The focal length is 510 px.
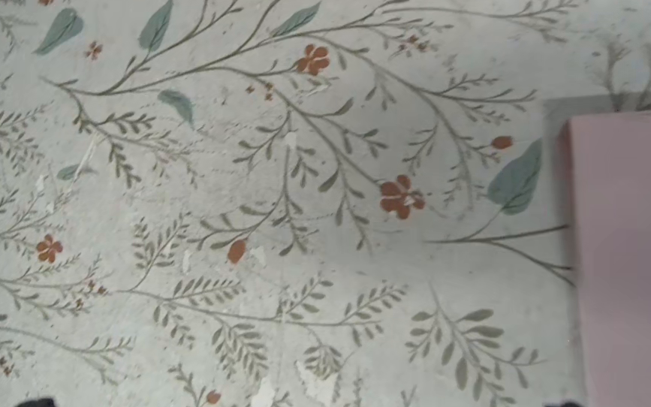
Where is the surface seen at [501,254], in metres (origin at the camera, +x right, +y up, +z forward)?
(0.074, -0.019, 0.221)

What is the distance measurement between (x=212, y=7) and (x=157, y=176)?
0.291 feet

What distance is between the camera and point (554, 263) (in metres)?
0.22

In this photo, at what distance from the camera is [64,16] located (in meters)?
0.28

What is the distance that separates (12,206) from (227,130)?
126 millimetres

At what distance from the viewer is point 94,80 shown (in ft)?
0.88

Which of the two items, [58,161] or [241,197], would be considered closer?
[241,197]

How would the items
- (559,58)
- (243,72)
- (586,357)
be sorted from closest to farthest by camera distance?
1. (586,357)
2. (559,58)
3. (243,72)

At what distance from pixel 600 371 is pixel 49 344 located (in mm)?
245

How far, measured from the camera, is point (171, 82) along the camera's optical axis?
0.26m

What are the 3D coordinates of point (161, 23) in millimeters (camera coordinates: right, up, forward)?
(-90, 93, 264)

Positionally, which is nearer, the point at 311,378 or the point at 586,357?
the point at 586,357

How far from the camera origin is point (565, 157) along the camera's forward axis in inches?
8.67

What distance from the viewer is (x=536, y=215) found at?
22.0 centimetres

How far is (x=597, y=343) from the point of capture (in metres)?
0.20

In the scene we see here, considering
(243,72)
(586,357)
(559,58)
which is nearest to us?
(586,357)

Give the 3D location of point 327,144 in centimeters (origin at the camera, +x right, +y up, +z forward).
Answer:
(0.0, 2.8, 24.0)

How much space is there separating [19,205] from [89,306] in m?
0.07

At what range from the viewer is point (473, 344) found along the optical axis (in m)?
0.22

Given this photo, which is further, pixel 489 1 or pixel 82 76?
pixel 82 76

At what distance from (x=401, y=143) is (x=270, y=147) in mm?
63

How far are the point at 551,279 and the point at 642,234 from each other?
0.04m

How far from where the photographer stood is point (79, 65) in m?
0.27
